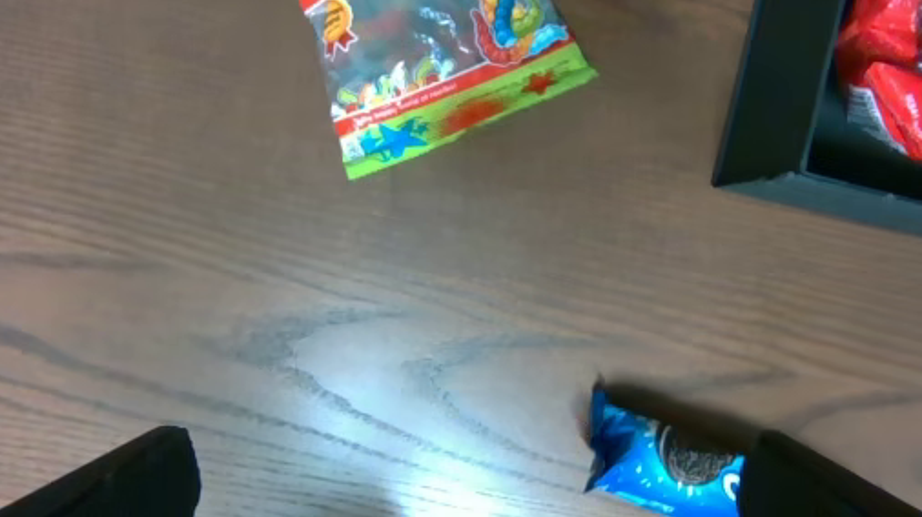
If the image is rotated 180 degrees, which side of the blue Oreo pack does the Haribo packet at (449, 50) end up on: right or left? right
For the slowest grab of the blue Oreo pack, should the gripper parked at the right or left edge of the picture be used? left
